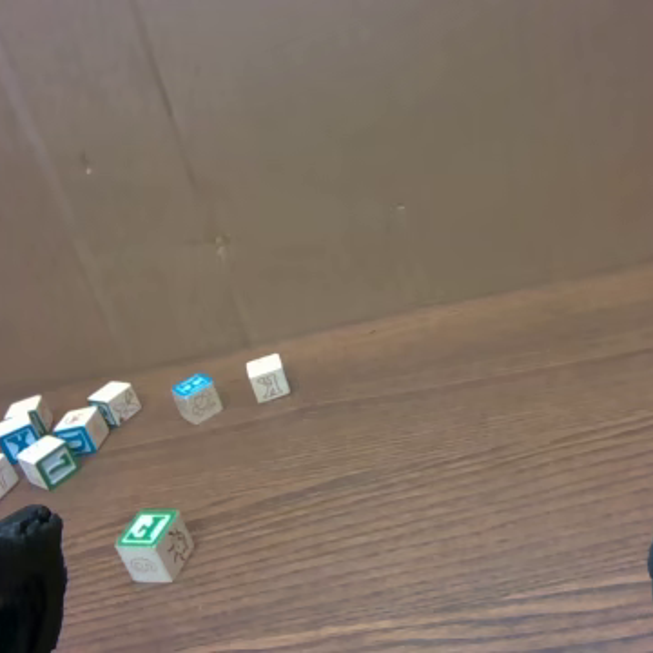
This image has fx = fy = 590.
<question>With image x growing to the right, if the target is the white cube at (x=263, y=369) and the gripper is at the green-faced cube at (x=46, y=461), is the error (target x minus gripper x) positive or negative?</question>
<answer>Positive</answer>
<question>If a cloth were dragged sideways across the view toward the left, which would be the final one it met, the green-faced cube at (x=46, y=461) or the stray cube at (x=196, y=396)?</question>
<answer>The green-faced cube</answer>
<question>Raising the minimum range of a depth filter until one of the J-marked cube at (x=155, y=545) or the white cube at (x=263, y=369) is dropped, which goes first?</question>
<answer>The J-marked cube</answer>
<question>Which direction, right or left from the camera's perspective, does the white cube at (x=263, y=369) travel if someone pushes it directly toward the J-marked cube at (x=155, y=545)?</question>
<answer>Left</answer>
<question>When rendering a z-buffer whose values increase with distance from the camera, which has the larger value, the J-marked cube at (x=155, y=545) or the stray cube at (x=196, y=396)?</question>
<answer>The stray cube</answer>
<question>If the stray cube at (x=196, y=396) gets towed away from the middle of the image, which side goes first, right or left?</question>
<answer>Left</answer>
